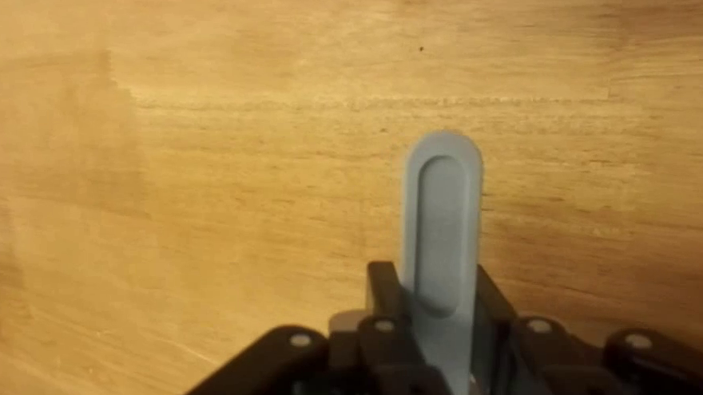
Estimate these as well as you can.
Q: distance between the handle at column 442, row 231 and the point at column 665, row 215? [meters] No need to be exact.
About 0.11 meters
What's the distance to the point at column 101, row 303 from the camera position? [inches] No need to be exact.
About 15 inches
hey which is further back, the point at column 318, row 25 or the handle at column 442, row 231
The point at column 318, row 25
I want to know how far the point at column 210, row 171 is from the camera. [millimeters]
About 312 millimeters
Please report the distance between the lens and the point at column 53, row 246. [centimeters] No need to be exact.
About 40 centimeters
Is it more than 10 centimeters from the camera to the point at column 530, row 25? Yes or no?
Yes
